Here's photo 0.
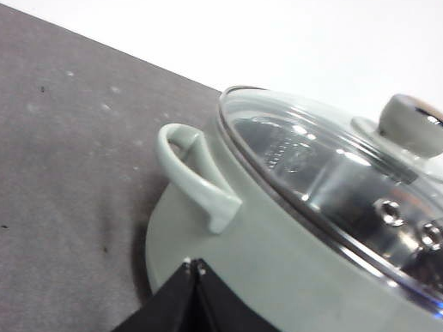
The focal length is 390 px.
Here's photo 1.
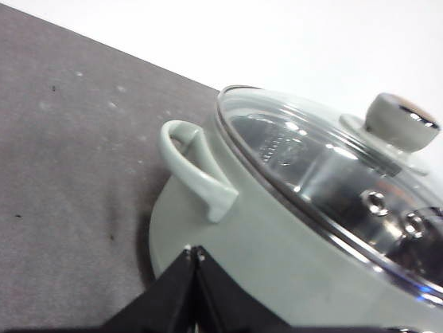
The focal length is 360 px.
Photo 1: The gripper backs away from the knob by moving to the left.
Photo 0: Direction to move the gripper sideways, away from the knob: left.
